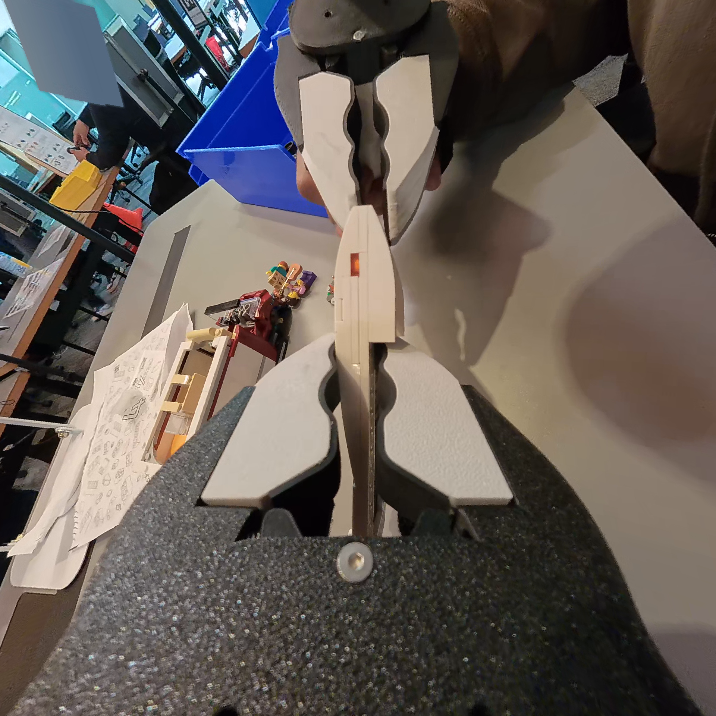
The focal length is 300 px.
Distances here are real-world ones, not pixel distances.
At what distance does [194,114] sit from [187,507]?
8.382 ft

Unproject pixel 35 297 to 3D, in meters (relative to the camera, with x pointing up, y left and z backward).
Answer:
(0.288, 1.543, -1.437)

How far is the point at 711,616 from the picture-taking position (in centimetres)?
12.3

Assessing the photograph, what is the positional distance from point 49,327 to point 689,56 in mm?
2008

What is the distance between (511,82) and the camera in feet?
0.817

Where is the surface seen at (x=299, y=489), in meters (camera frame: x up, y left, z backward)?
(-0.029, 0.013, -0.067)

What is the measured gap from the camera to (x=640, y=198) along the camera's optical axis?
20.1 cm

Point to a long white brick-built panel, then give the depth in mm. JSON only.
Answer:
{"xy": [368, 294], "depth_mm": 108}

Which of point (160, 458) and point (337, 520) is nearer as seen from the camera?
point (337, 520)

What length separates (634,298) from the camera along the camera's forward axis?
180mm

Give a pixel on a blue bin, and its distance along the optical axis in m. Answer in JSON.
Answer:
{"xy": [248, 155], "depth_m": 0.312}

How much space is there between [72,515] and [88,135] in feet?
8.913

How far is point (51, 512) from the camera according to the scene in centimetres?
33.5

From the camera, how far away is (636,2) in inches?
7.39

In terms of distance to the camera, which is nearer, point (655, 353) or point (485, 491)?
point (485, 491)

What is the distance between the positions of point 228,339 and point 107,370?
359 millimetres

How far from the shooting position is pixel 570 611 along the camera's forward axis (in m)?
0.044

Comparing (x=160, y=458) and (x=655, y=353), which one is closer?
(x=655, y=353)

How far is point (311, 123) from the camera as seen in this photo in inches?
5.80

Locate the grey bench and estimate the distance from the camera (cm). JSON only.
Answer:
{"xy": [542, 271], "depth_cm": 21.3}
